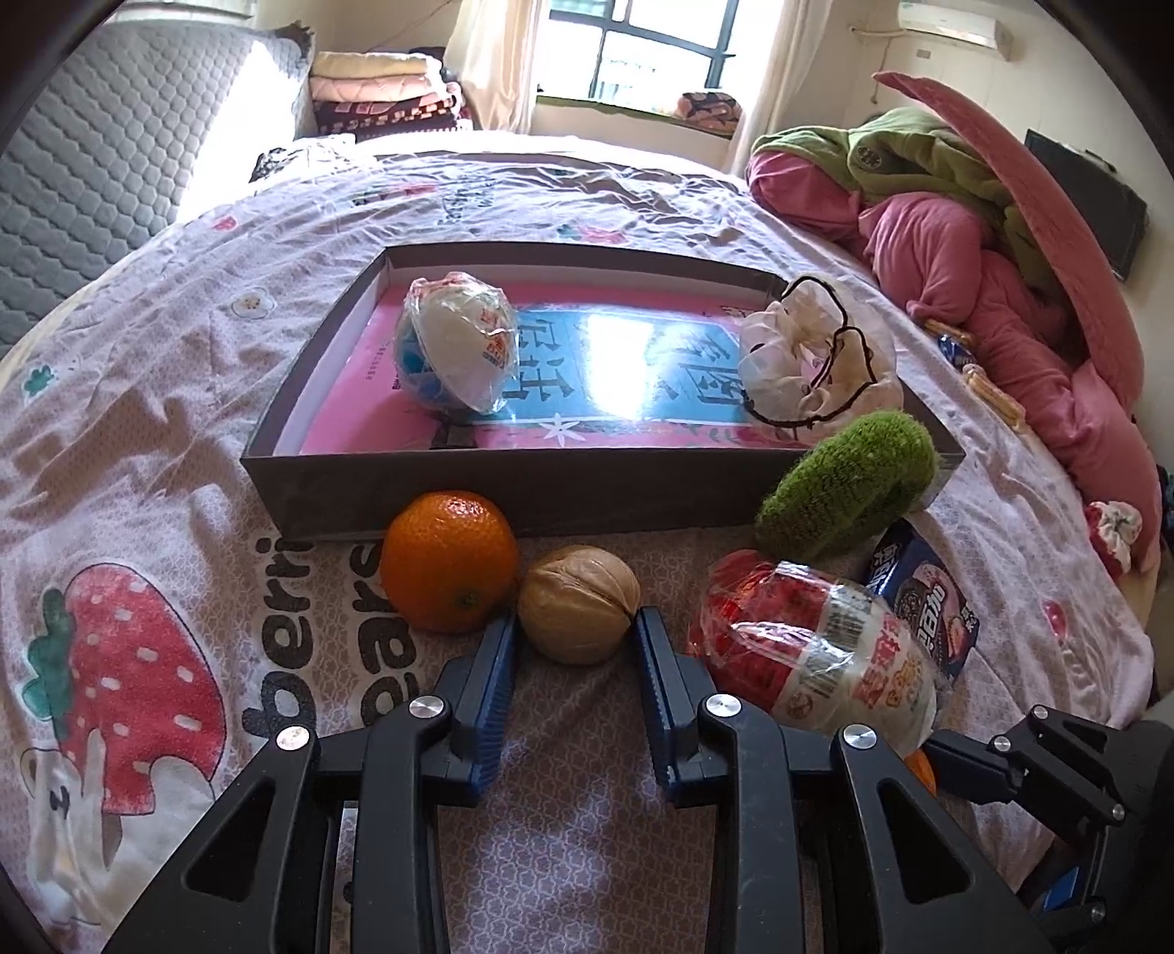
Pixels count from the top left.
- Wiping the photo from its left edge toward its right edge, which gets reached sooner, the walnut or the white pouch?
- the walnut
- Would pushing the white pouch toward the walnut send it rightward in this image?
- no
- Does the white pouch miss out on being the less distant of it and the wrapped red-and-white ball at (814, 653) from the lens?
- yes
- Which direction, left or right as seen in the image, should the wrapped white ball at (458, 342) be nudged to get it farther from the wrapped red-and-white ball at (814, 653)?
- left
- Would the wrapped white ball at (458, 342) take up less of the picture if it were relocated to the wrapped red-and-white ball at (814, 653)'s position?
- no
